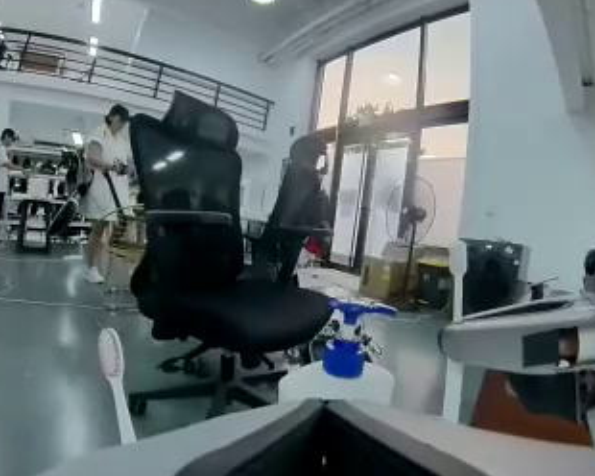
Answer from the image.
The scene depth at the point at (444,179) is 3.6 m.
By my estimate, the point at (542,95) is 2.4 m from the camera.
Given the point at (359,137) and the point at (565,405), the farther one from the lens is the point at (359,137).
Of the point at (446,179) and the point at (108,85), the shallower in depth is the point at (446,179).
The distance between the camera and the point at (526,45) comes out to 2.4 m.
A string stretched from the point at (565,405) to the point at (444,179) would measure 4.0 m.
